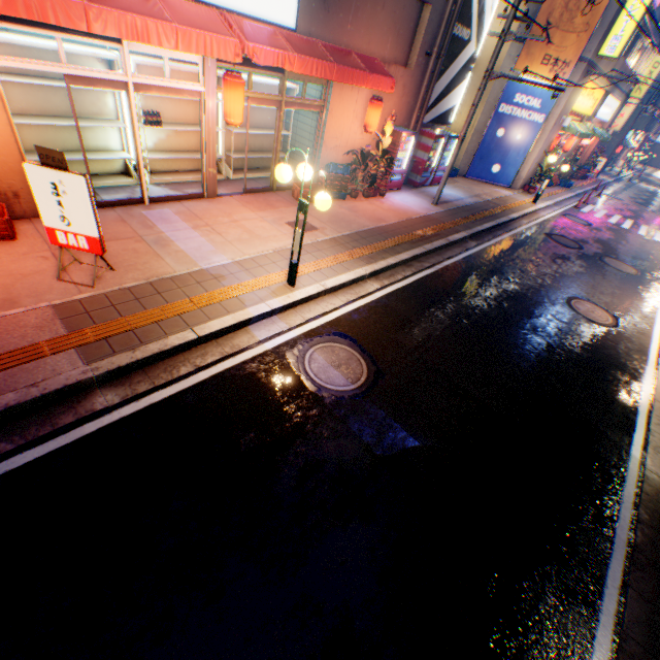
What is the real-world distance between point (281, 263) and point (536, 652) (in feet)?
22.0

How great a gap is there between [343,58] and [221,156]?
169 inches

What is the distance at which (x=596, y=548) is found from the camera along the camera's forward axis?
4000mm

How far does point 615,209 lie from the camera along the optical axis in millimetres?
21672

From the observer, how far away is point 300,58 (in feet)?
24.0

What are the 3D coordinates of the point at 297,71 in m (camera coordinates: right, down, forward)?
(-0.73, -5.83, 7.45)

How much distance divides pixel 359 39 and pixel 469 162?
10.4 meters

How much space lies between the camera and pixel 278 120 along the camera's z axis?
909 cm

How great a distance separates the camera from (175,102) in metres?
8.61

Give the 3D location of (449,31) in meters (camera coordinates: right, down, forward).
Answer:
(3.99, -9.99, 11.05)

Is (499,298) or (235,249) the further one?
(499,298)

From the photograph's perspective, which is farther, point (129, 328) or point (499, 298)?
point (499, 298)

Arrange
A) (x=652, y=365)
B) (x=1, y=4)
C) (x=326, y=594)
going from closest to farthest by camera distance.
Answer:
(x=326, y=594) < (x=1, y=4) < (x=652, y=365)

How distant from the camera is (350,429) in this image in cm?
454

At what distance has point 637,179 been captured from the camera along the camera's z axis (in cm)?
4053

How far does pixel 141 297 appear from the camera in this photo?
538cm

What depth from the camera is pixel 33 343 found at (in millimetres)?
4270

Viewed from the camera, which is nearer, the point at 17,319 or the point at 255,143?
the point at 17,319

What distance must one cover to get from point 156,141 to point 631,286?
15.5 meters

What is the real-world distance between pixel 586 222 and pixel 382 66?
46.3ft

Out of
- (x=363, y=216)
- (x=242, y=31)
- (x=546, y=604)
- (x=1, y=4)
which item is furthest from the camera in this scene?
(x=363, y=216)

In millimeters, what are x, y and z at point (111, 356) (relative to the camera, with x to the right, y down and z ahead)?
(-2897, 349, 4383)

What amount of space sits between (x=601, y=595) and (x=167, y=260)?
7.89 meters
